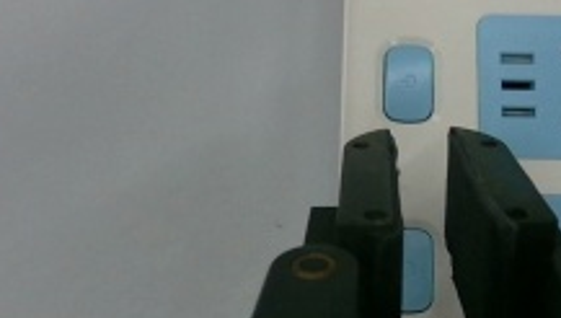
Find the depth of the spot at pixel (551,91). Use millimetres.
122mm
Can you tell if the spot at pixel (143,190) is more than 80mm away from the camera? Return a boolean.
True
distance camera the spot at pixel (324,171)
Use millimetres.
157mm
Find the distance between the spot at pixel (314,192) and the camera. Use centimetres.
16cm
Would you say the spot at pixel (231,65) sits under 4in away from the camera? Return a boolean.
False
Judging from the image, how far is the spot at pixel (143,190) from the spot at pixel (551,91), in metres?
0.11m
